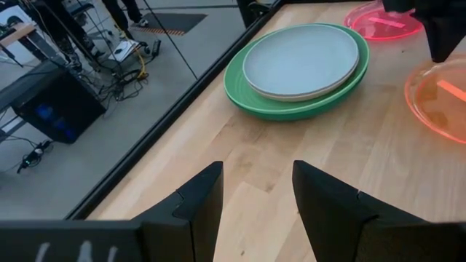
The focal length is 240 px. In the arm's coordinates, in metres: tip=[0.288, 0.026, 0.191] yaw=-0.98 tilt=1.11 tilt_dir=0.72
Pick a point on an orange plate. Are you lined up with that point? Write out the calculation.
Orange plate: at (444, 98)
Going straight down, the gripper lands: below the image
Error right in the image ≈ 0.254 m
Error up in the image ≈ 0.209 m
Image right, in the arm's axes = (cos(yaw), sin(yaw)) = (cos(-0.98), sin(-0.98)) = (0.557, -0.830)
Image up, in the arm's axes = (-sin(yaw), cos(yaw)) = (0.830, 0.557)
Move = error right × image right + error up × image up = 0.254 × (0.557, -0.830) + 0.209 × (0.830, 0.557) = (0.315, -0.094) m
New position = tip + move = (0.288, 0.026) + (0.315, -0.094) = (0.603, -0.068) m
Length of the move = √(0.315² + (-0.094)²) = 0.329 m
Lined up (within 0.02 m)? 0.329 ≥ 0.02, so no
